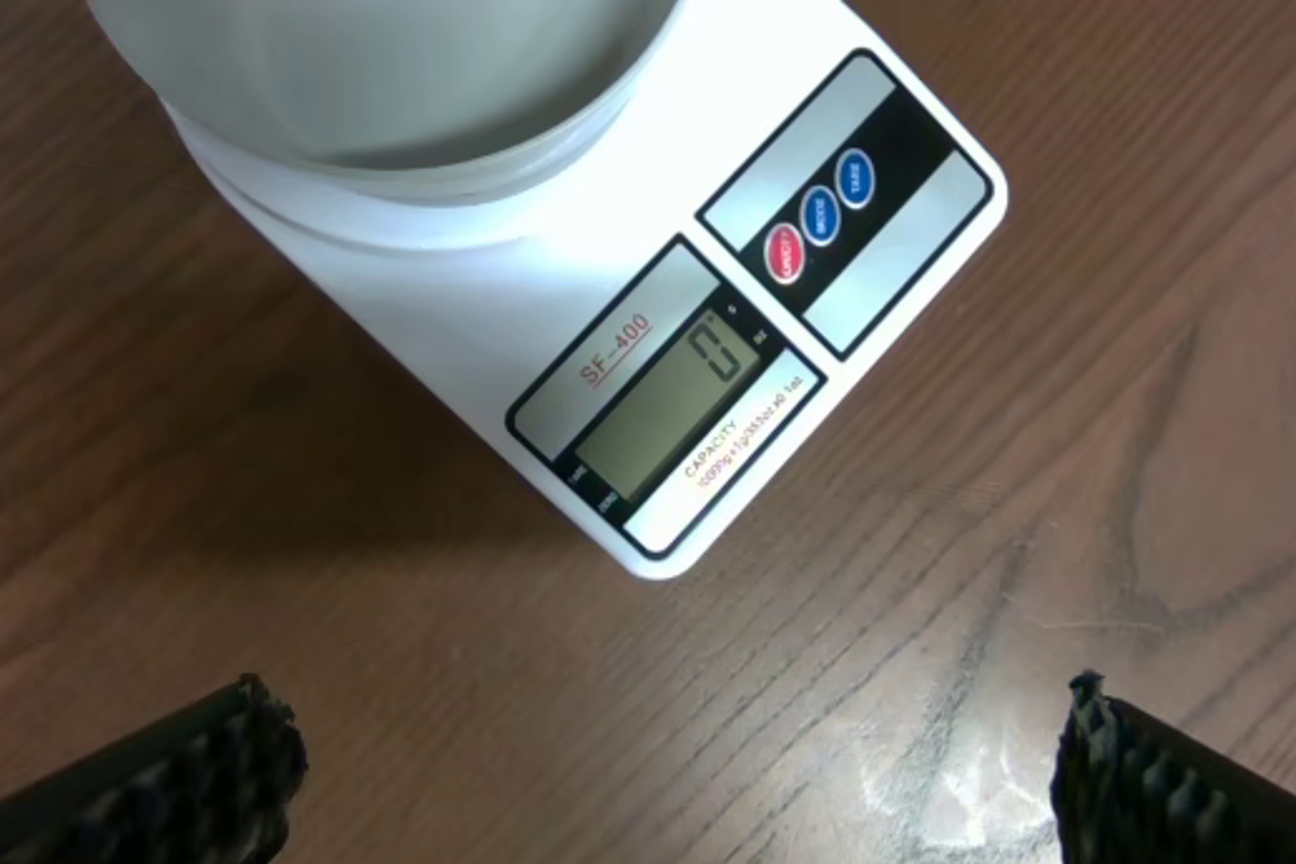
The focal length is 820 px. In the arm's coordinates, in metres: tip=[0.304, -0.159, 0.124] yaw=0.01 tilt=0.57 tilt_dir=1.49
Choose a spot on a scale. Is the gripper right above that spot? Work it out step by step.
Scale: pixel (641, 310)
Spot straight below the gripper: (655, 630)
Gap right in the picture ≈ -0.005 m
Gap up in the picture ≈ 0.083 m
Picture right, in the arm's axes = (cos(yaw), sin(yaw)) = (cos(0.01), sin(0.01)) = (1.000, 0.010)
Picture up, in the arm's axes = (-sin(yaw), cos(yaw)) = (-0.010, 1.000)
Move = gap right * picture right + gap up * picture up = -0.005 * (1.000, 0.010) + 0.083 * (-0.010, 1.000) = (-0.006, 0.083) m
New position = tip + move = (0.304, -0.159) + (-0.006, 0.083) = (0.298, -0.076) m
Length of the move = sqrt((-0.006)^2 + 0.083^2) = 0.083 m
Lined up (within 0.02 m)? 0.083 >= 0.02, so no
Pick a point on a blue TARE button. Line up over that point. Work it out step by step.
Blue TARE button: pixel (855, 172)
Spot straight below the gripper: (655, 630)
Gap right in the picture ≈ 0.052 m
Gap up in the picture ≈ 0.123 m
Picture right, in the arm's axes = (cos(yaw), sin(yaw)) = (cos(0.01), sin(0.01)) = (1.000, 0.010)
Picture up, in the arm's axes = (-sin(yaw), cos(yaw)) = (-0.010, 1.000)
Move = gap right * picture right + gap up * picture up = 0.052 * (1.000, 0.010) + 0.123 * (-0.010, 1.000) = (0.051, 0.124) m
New position = tip + move = (0.304, -0.159) + (0.051, 0.124) = (0.355, -0.035) m
Length of the move = sqrt(0.051^2 + 0.124^2) = 0.134 m
Lined up to begin with (within 0.02 m)? 0.134 >= 0.02, so no
